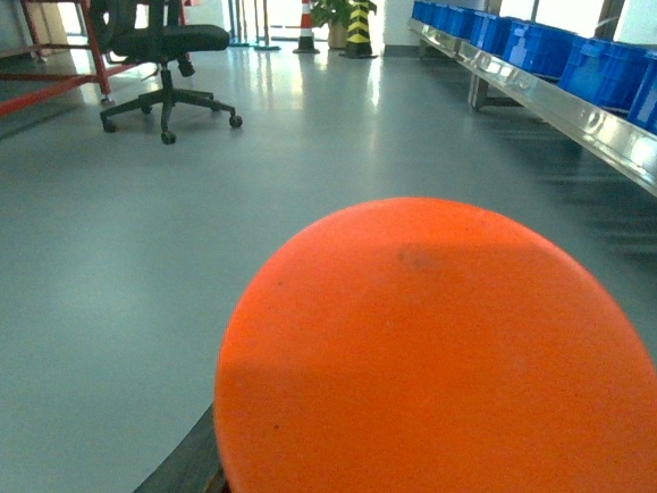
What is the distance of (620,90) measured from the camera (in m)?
1.188

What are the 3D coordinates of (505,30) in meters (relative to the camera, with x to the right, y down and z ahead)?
(0.765, -0.938, 1.955)

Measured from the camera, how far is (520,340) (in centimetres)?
7.0

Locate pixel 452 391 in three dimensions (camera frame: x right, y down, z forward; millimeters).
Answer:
(18, 22, 67)

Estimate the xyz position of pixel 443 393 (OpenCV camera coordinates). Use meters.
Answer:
(0.017, 0.022, 0.067)

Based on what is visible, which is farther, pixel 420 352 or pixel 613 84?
pixel 613 84

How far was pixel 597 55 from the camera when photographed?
4.138 ft

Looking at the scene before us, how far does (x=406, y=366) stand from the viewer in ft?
0.226

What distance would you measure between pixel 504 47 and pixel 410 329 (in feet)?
7.352

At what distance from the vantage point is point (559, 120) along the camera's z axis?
1333 mm

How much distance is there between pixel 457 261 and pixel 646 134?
3.753 ft

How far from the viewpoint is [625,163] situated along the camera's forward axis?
102.4 cm

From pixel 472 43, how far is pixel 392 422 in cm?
254.4

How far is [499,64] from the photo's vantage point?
5.999ft

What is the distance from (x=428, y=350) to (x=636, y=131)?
1181 millimetres

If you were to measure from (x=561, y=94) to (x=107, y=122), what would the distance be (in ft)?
6.330

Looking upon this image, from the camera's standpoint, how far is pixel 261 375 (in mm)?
73

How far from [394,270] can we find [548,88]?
1.583 m

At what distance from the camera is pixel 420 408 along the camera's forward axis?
0.066m
